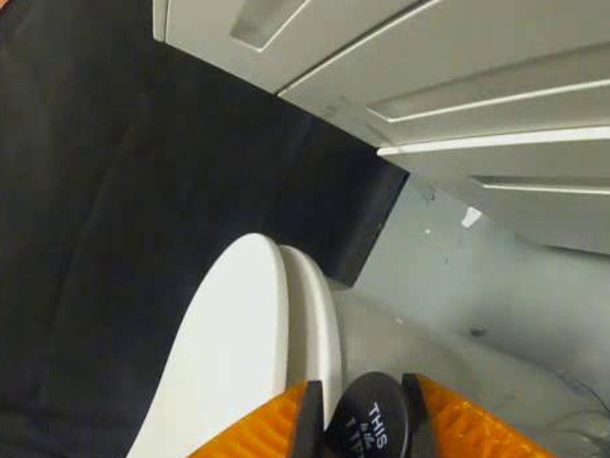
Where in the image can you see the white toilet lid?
[233,347]

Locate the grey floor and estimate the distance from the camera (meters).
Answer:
(557, 291), 0.597 meters

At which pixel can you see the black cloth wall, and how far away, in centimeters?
(66,187), 82.3 centimeters

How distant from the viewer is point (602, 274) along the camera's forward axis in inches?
21.25

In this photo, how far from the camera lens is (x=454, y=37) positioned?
7.00 inches

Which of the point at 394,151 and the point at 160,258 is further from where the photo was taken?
the point at 160,258

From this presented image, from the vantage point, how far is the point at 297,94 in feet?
1.27

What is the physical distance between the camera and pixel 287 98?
16.18 inches

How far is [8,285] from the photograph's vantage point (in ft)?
2.71

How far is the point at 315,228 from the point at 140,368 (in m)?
0.64

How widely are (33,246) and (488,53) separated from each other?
0.96m

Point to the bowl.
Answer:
(424, 347)

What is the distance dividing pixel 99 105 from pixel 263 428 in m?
0.88

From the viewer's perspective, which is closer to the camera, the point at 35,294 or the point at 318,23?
the point at 318,23

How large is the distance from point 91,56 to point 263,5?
2.400 feet

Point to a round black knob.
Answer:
(364, 432)

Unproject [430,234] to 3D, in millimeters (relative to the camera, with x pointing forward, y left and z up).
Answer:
(901, -268, -16)

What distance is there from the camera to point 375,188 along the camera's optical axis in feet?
3.77

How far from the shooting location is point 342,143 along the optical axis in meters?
1.06

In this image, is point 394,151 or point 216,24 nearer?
point 216,24

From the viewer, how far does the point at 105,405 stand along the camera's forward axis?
1.06 meters

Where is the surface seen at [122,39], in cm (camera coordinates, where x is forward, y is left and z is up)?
(77.1, 39.6, 44.6)
